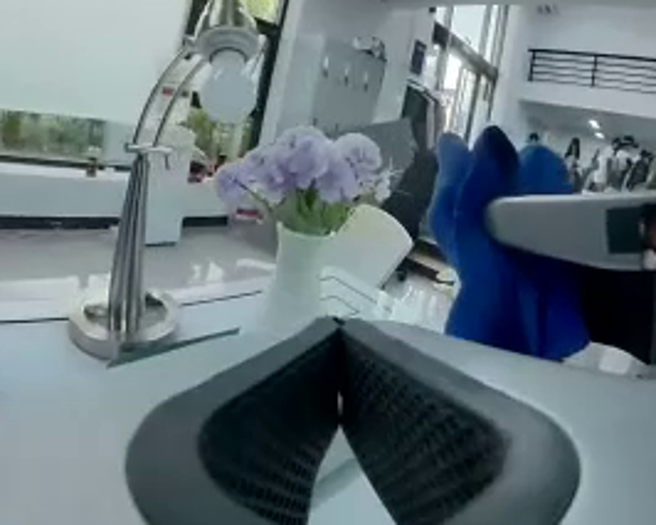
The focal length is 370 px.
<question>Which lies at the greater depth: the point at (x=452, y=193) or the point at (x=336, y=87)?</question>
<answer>the point at (x=336, y=87)</answer>
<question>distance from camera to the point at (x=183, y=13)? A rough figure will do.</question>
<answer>2.5 m</answer>
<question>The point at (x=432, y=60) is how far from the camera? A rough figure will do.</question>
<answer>4.5 m</answer>
